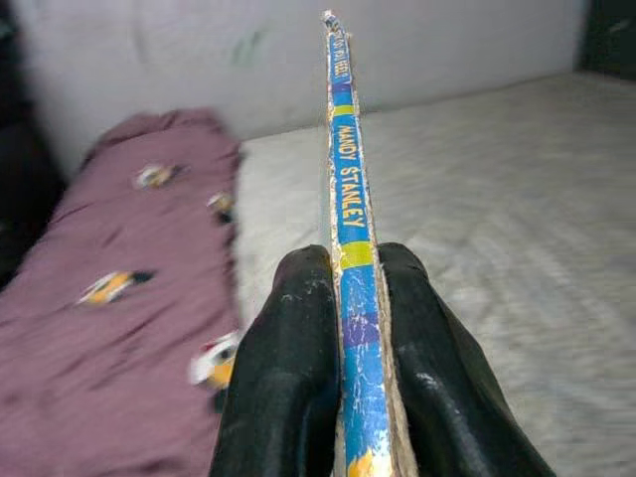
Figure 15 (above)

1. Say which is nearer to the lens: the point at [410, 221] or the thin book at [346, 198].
The thin book at [346, 198]
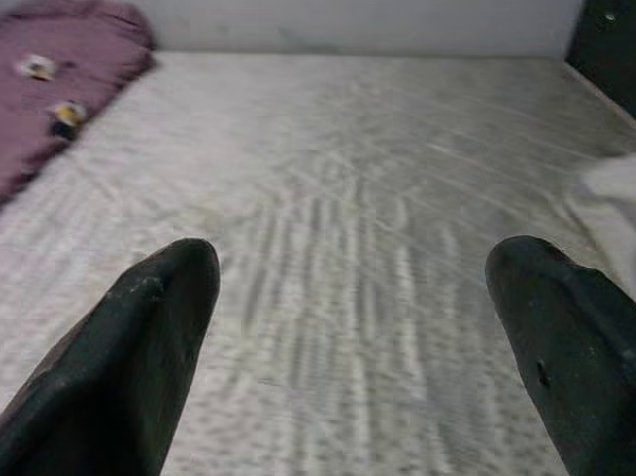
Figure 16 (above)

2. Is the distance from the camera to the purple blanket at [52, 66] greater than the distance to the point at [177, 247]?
Yes
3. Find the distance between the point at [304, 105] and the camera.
99.6 centimetres
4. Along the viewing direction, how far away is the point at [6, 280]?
58.3 centimetres
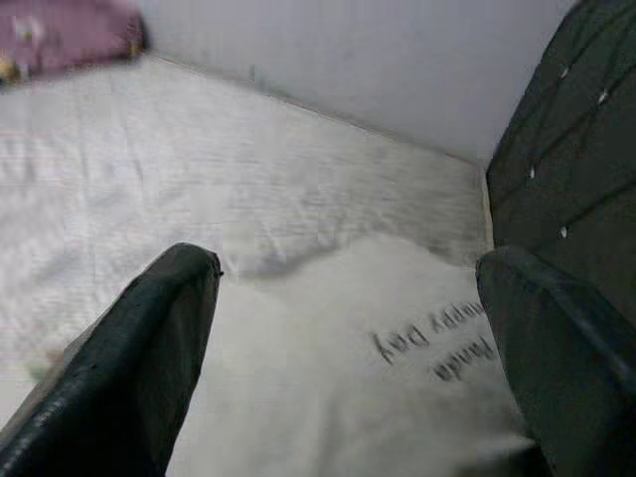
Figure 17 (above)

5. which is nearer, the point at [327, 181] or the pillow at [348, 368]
The pillow at [348, 368]
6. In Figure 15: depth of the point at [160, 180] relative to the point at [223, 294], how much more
43.6 centimetres
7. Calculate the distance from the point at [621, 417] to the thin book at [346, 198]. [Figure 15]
48.2 centimetres
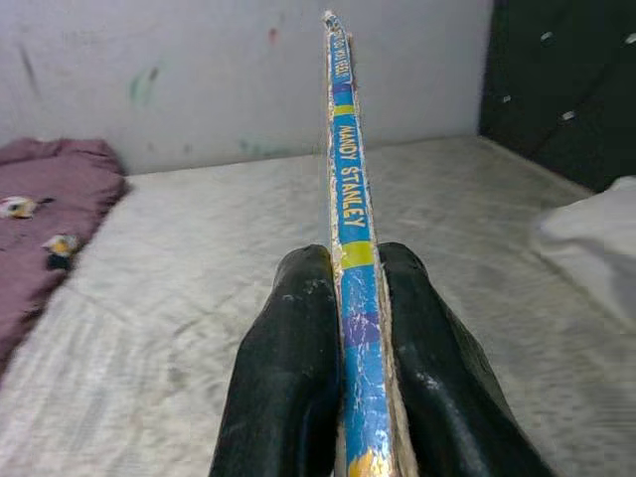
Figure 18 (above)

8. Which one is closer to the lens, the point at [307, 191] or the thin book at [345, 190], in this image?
The thin book at [345, 190]
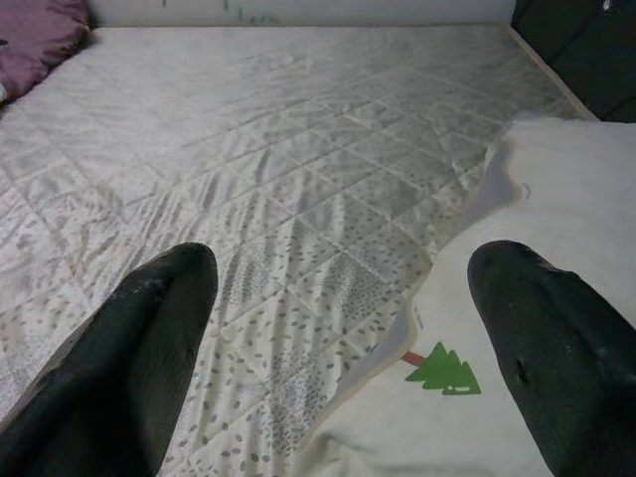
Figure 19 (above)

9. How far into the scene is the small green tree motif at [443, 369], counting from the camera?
28.7 centimetres
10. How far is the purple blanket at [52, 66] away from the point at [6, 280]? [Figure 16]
74.9 centimetres
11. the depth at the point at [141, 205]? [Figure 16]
70.9 centimetres
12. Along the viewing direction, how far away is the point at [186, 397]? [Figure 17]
8.4 centimetres
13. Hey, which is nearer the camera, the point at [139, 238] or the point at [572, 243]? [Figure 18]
The point at [572, 243]
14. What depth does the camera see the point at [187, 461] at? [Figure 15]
42.4 centimetres
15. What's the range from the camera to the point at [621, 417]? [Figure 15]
41.6 centimetres
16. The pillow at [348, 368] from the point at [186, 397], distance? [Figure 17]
26.8 centimetres
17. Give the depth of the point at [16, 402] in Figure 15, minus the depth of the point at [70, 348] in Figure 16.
47.6 centimetres
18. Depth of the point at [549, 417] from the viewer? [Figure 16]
7.7 centimetres
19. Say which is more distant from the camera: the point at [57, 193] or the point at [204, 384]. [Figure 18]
The point at [57, 193]
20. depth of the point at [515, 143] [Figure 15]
100.4 centimetres
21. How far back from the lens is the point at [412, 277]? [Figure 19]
51.5 centimetres
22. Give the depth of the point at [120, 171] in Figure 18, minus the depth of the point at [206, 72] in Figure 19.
33.2 centimetres
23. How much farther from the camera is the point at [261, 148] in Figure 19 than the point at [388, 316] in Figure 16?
20.5 centimetres
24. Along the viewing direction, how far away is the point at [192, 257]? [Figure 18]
85.0 centimetres
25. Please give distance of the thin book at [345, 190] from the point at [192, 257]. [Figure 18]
80.1 centimetres
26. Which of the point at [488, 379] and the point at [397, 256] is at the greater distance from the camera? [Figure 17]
The point at [397, 256]
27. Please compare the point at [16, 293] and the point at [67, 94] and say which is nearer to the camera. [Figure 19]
The point at [16, 293]
